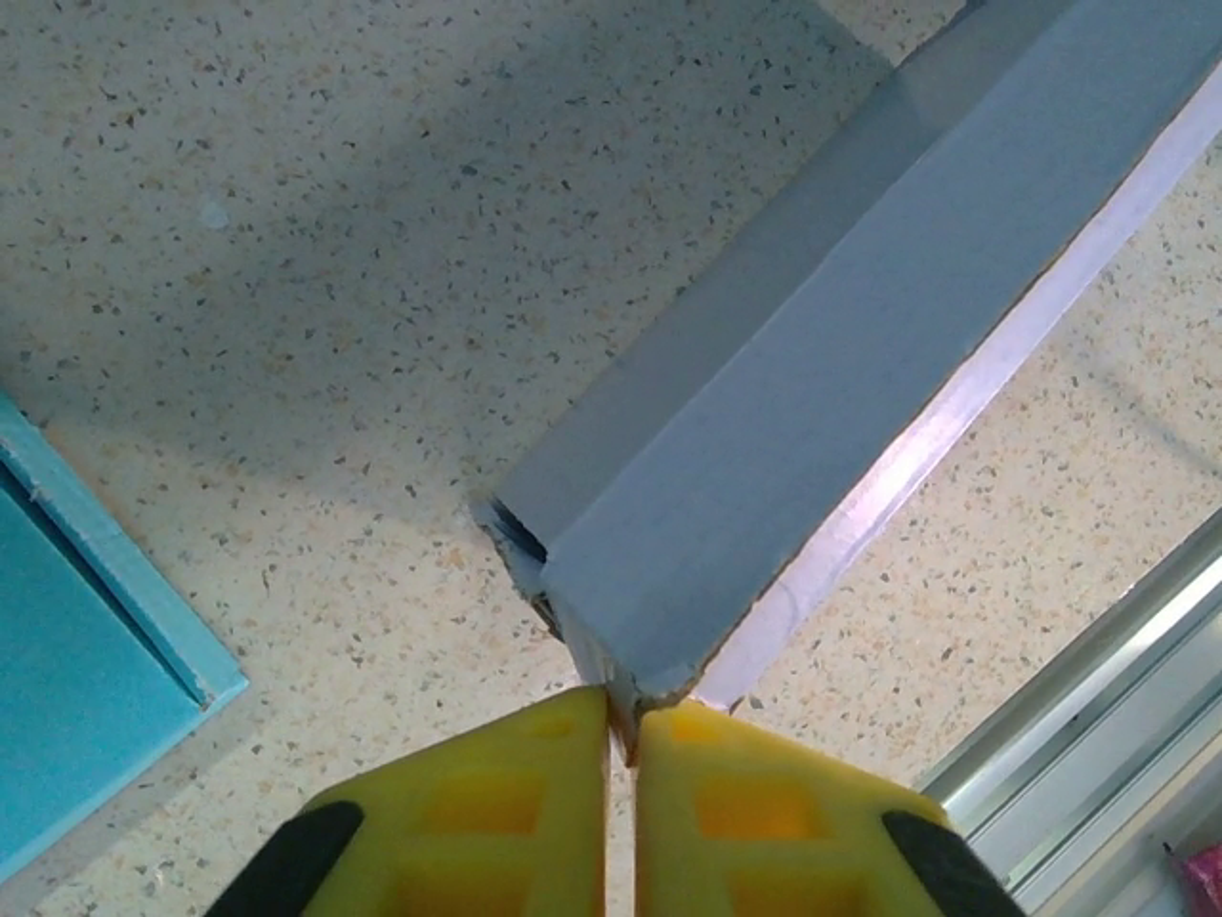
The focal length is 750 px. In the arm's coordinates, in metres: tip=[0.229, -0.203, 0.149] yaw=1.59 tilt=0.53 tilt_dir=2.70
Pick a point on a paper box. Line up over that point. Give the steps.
Paper box: pixel (823, 419)
Spot straight below the gripper: (511, 567)
Offset right in the picture ~ 0.022 m
Offset up in the picture ~ 0.039 m
Picture right, in the arm's axes = (cos(yaw), sin(yaw)) = (cos(1.59), sin(1.59)) = (-0.019, 1.000)
Picture up, in the arm's axes = (-sin(yaw), cos(yaw)) = (-1.000, -0.019)
Move = offset right * picture right + offset up * picture up = 0.022 * (-0.019, 1.000) + 0.039 * (-1.000, -0.019) = (-0.039, 0.021) m
New position = tip + move = (0.229, -0.203) + (-0.039, 0.021) = (0.190, -0.182) m
Distance to move = sqrt((-0.039)**2 + 0.021**2) = 0.044 m
Already lined up (within 0.02 m)? 0.044 >= 0.02, so no
